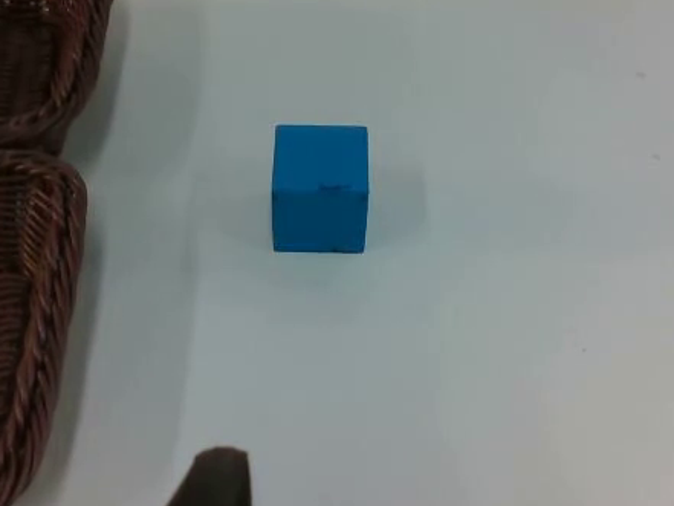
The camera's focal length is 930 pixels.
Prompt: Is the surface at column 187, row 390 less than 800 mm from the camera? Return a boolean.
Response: True

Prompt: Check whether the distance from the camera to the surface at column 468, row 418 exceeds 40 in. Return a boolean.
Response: False

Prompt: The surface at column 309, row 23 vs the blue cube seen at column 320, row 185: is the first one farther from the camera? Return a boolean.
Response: True

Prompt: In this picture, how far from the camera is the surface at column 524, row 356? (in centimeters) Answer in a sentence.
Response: Looking through the camera, the surface at column 524, row 356 is about 46.0 cm away.

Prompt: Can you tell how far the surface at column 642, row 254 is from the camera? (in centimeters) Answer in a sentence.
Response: Measured from the camera, the surface at column 642, row 254 is 50.6 cm away.

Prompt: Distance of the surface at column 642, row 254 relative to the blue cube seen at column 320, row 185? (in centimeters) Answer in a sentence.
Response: A string stretched from the blue cube seen at column 320, row 185 to the surface at column 642, row 254 would measure 17.8 cm.

